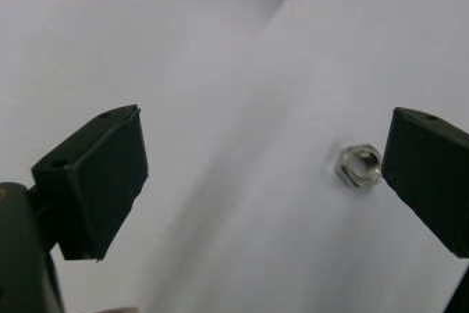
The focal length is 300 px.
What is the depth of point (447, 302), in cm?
15.8
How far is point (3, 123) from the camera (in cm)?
15.9
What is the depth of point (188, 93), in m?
0.165
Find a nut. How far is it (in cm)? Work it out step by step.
Pixel: (359, 164)
Endpoints: (357, 145), (357, 187)
Apparent size = 187 - 145 = 42 px
Physical size ≈ 2.1 cm
Distance = focal length · physical size / apparent size = 300 · 2.1 / 42 = 15.0 cm
